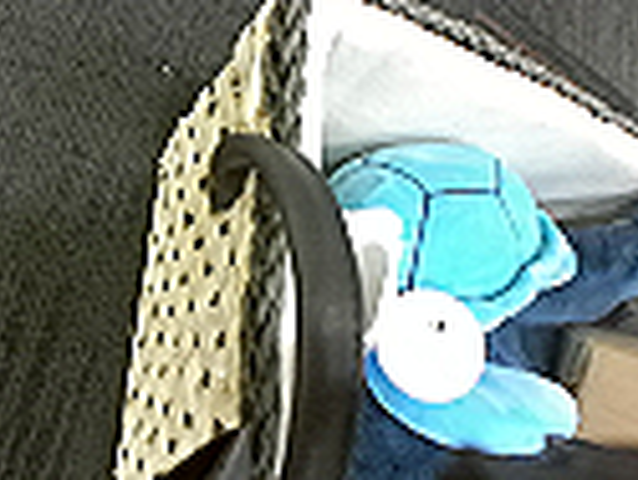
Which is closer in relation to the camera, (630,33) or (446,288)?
(446,288)

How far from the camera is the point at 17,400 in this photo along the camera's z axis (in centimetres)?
23.5

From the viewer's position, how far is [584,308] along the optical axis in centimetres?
32.2

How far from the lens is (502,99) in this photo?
23.2 cm

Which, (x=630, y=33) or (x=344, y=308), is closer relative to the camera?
(x=344, y=308)

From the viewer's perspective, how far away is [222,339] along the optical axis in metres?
0.158

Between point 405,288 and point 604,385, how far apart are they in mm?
119

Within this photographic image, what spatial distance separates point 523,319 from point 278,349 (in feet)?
0.668

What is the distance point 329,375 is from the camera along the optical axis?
85mm

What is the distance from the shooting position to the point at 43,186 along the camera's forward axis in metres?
0.262

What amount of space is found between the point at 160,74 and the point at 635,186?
13.19 inches

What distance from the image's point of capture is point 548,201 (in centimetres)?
35.0

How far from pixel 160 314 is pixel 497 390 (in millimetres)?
165

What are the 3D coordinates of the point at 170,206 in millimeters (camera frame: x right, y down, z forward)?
(-81, -18, 250)

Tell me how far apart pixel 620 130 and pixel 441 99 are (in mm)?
124

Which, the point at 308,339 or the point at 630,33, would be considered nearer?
the point at 308,339

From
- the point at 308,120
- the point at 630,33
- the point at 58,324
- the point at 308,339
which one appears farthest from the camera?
the point at 630,33

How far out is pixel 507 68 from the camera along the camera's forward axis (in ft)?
0.734

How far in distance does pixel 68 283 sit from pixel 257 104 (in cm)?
17.4

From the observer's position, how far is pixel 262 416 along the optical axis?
0.425 feet

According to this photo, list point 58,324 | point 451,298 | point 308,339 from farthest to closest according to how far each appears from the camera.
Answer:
point 58,324 → point 451,298 → point 308,339

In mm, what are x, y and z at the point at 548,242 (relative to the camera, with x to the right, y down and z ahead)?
(128, 2, 257)

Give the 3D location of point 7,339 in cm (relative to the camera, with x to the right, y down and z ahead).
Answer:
(-16.6, 5.3, 23.8)
